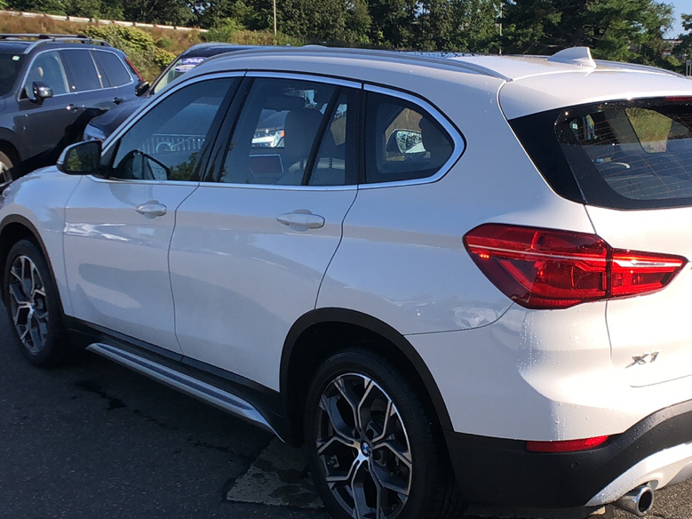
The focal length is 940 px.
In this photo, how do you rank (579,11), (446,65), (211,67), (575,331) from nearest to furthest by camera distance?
(575,331), (446,65), (211,67), (579,11)

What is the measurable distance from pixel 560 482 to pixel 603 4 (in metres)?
54.2

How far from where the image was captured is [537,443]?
9.33 feet

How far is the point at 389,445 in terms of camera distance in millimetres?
3351

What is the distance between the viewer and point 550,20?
53.7 m

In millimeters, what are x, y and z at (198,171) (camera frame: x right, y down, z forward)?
(-641, -386, 4322)

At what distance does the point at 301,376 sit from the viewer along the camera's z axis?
148 inches

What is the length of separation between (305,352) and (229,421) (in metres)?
1.37

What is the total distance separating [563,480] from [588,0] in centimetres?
5519

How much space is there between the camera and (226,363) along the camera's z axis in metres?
4.08

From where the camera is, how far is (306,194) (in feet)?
11.9

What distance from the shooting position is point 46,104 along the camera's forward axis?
11.3 meters

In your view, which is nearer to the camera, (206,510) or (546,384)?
(546,384)

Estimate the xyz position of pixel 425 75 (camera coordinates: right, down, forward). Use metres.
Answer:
(0.29, -0.67, 3.43)

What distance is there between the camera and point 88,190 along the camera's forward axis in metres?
5.06

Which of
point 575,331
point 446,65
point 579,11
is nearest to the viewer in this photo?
point 575,331

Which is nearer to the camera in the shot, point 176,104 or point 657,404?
point 657,404

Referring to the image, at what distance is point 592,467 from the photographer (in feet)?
9.28

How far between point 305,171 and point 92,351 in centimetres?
201

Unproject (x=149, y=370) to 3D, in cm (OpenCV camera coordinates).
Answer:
(-91, 52, 457)

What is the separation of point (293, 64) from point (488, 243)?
1537 millimetres

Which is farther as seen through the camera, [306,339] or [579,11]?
[579,11]

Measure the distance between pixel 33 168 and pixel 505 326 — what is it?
937 centimetres
